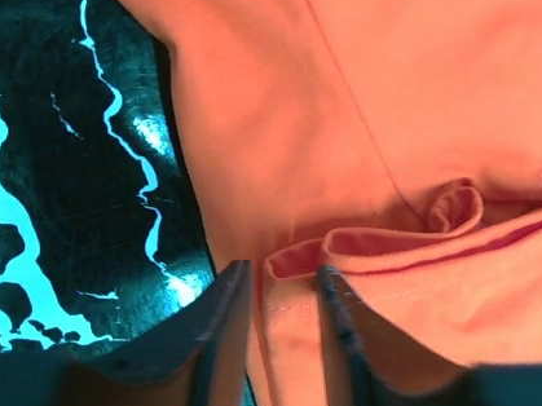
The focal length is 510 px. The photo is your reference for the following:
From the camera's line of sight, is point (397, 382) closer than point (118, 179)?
Yes

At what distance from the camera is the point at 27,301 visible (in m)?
0.142

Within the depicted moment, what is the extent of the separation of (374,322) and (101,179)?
0.086 metres

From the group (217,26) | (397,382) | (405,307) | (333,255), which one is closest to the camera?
(397,382)

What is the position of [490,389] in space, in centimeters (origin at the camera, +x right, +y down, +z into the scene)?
(1.5, 1.3, 3.4)

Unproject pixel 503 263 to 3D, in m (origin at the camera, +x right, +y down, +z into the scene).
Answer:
(0.089, 0.023, 0.188)

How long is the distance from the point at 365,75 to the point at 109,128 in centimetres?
7.5

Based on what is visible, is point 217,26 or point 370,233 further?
point 370,233

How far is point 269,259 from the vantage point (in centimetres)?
15.4

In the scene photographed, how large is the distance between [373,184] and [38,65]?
0.334 feet

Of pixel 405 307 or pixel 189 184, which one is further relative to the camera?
pixel 405 307

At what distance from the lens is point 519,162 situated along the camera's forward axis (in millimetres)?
182

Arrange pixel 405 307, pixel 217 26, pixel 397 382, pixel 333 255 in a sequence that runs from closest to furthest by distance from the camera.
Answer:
pixel 397 382
pixel 217 26
pixel 333 255
pixel 405 307

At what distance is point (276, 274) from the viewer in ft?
0.503

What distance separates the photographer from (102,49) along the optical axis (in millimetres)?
134

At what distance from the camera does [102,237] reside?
146 mm

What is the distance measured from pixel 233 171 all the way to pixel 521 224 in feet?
0.369

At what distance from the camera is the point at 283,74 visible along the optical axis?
0.471 ft

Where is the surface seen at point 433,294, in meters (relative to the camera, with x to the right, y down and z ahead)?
(0.059, 0.033, 0.179)

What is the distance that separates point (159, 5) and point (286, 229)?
72mm

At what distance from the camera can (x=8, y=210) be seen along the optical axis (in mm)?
134

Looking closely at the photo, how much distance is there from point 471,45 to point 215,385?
0.141 meters

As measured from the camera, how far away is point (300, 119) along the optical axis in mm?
149
